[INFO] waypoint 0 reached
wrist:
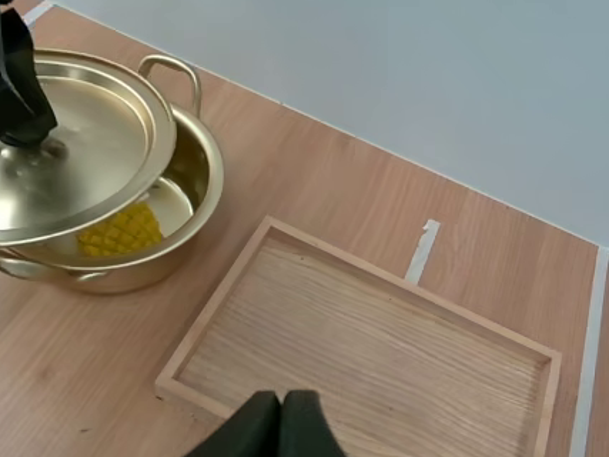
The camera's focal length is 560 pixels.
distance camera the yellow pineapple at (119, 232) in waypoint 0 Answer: 38.4 cm
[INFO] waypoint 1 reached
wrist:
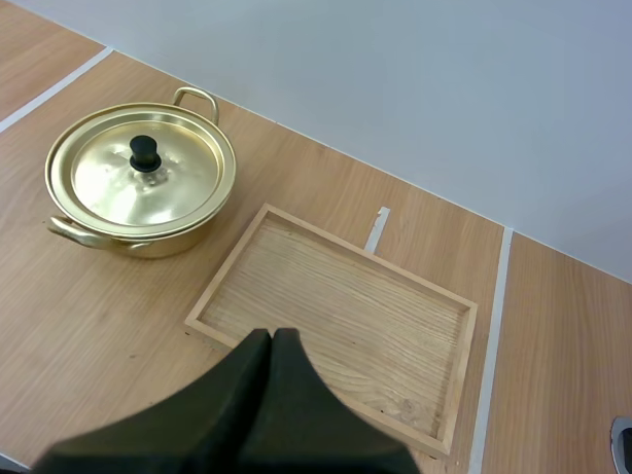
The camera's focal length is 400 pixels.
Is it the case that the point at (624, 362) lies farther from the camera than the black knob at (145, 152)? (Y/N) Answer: Y
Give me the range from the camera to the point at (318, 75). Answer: 46.5 cm
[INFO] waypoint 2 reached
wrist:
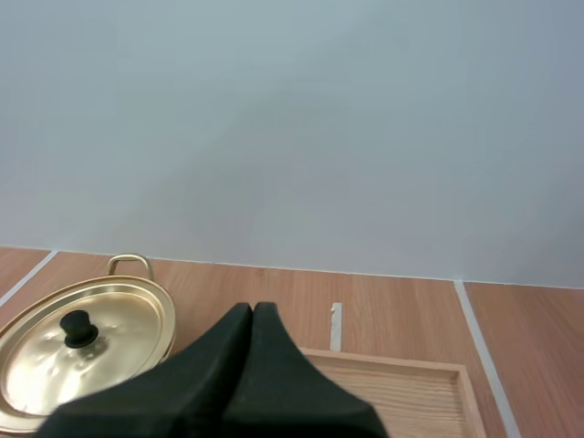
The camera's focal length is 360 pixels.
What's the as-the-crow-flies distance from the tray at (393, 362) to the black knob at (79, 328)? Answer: 29.7 cm
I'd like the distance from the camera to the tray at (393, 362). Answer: 35.5 cm
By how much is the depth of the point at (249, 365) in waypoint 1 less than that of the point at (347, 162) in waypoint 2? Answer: 31.4 cm
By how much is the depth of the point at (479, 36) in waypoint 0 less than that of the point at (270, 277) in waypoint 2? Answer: 8.1 cm
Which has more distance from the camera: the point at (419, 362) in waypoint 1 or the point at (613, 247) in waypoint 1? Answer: the point at (613, 247) in waypoint 1
